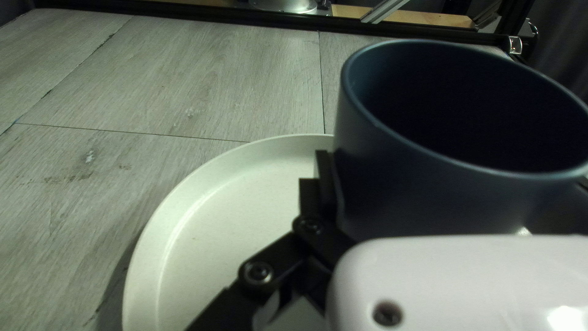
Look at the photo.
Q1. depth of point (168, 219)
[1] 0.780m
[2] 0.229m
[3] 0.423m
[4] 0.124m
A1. [2] 0.229m

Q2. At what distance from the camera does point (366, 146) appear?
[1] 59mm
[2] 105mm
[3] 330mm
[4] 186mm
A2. [2] 105mm

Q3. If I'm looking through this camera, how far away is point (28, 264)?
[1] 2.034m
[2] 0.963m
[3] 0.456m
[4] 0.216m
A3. [4] 0.216m

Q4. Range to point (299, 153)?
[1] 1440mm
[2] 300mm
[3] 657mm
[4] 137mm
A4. [2] 300mm

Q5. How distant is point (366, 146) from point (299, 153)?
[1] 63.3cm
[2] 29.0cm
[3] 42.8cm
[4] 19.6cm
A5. [4] 19.6cm

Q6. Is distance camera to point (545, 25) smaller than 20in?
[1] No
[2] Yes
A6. [1] No

